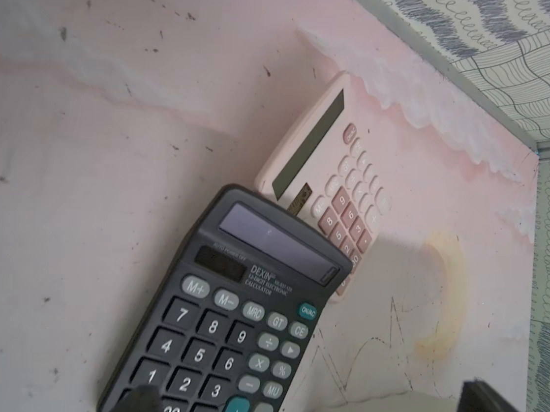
If you slide a card upward over the picture from the bottom, which of the black calculator at (256, 273) or the beige-pink calculator at (318, 176) disappears sooner?
A: the beige-pink calculator B: the black calculator
B
Taking the top-left corner as the origin, which would have the maximum y pixel coordinate, the beige-pink calculator at (318, 176) or the black calculator at (256, 273)?
A: the beige-pink calculator B: the black calculator
B
